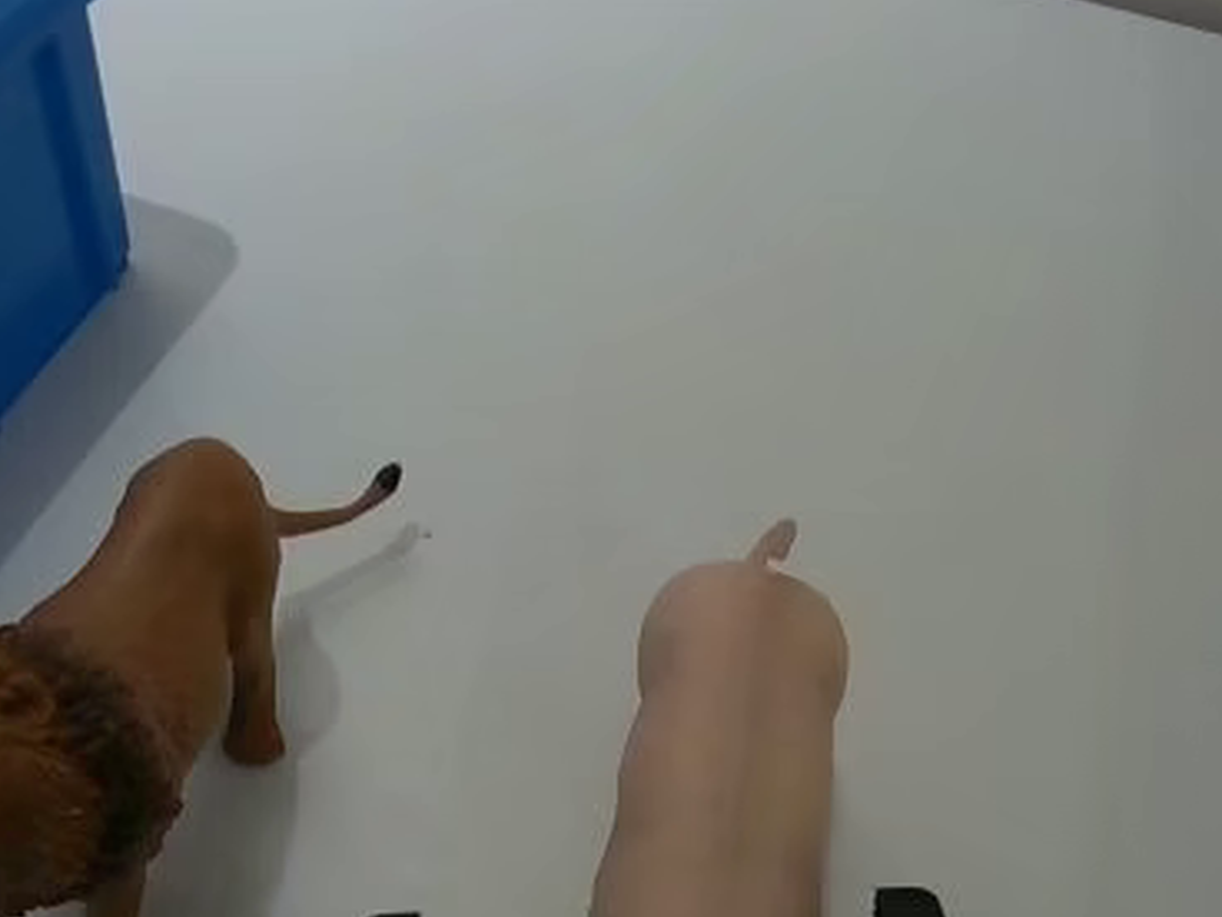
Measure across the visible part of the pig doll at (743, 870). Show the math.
Physical size ≈ 3.0 cm
Edge pixels: (603, 860), (825, 876)
Size in the image = √((825 - 603)² + (876 - 860)²) = 223 px
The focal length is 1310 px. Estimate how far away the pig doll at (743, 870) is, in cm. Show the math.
Distance = focal length · physical size / size in the image = 1310 · 3.0 / 223 = 17.6 cm
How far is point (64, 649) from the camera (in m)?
0.146
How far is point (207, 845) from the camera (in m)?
0.199
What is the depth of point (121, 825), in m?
0.145
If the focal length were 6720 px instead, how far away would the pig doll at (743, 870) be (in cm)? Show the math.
Distance = focal length · physical size / size in the image = 6720 · 3.0 / 223 = 90.4 cm
